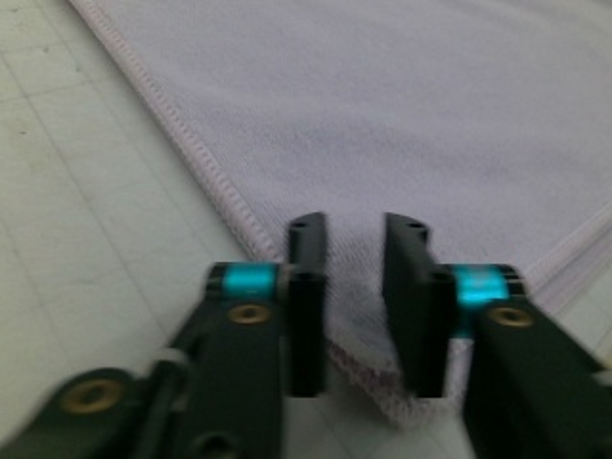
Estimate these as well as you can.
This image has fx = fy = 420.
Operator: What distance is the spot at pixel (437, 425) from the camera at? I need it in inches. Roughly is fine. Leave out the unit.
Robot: 3
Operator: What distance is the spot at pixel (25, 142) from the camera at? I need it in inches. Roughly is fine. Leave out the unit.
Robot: 5
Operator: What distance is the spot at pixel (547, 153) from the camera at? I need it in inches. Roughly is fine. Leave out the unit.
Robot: 7
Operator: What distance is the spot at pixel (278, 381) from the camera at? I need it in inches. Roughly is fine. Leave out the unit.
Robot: 2
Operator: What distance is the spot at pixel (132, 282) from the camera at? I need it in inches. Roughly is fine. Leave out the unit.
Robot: 4
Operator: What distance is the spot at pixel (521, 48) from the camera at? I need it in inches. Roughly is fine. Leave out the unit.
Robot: 9
